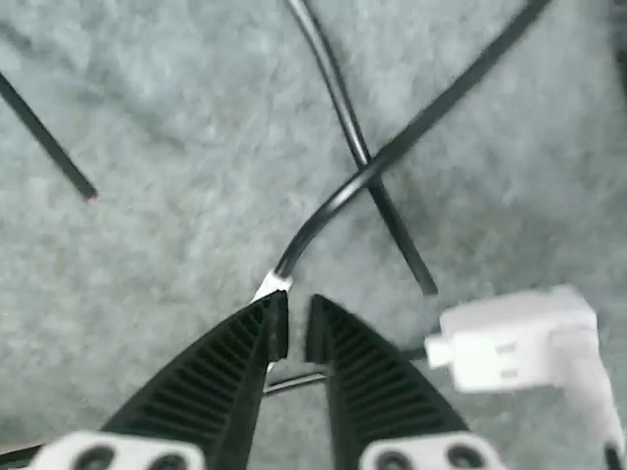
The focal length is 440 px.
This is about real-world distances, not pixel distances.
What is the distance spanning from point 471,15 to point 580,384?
0.373 ft

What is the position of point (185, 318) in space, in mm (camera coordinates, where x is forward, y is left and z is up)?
(173, 54, -33)

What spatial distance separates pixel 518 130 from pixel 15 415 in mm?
237

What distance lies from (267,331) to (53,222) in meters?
0.095

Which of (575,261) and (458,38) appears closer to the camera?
(458,38)

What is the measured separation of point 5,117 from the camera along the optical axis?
5.53 inches

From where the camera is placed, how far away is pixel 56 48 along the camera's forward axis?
131 millimetres

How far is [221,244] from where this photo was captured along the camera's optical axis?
0.159m

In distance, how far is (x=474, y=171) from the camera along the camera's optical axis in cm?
14.7

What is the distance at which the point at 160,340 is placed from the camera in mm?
178

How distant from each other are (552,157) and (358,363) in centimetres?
9.7

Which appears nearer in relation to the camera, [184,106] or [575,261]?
[184,106]

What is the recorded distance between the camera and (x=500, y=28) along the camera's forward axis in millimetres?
128

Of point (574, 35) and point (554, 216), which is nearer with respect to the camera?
point (574, 35)

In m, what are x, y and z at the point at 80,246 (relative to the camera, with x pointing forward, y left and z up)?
(0.160, 0.088, -0.004)

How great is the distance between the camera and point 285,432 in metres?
0.199

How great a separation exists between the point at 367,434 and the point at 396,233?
85 mm

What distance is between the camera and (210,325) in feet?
0.574

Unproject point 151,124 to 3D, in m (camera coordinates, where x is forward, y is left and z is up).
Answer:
(0.141, 0.055, 0.035)

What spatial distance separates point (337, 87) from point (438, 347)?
0.100 m

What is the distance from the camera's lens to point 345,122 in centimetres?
14.0
